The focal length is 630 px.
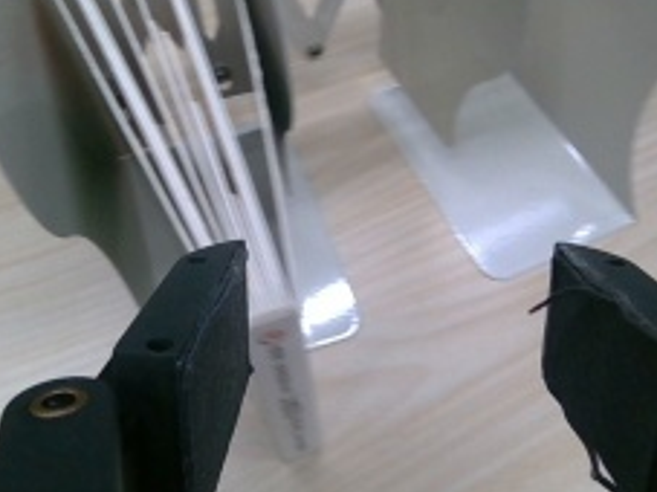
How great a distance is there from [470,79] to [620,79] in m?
0.077

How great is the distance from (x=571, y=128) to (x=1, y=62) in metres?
0.268

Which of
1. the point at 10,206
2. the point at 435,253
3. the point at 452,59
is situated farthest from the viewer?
the point at 10,206

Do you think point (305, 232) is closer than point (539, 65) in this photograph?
Yes

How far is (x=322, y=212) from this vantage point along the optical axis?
0.316m

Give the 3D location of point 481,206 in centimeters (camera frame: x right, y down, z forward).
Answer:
(7.7, -2.0, 31.5)

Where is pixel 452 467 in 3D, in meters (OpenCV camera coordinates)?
(0.050, 0.088, 0.247)

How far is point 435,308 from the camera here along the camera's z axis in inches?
11.24

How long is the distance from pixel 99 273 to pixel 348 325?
12.1 cm

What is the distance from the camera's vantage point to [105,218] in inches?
9.94

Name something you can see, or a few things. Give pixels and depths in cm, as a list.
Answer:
- outermost booklet (293, 377): 18.0 cm

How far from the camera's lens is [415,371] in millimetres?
269

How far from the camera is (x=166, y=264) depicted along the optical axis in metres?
0.301

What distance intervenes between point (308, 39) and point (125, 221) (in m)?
0.130

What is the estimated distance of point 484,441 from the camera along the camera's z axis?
252 mm

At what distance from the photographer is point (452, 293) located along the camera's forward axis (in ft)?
0.950

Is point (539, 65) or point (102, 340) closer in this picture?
point (102, 340)

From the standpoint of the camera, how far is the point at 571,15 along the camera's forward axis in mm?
301
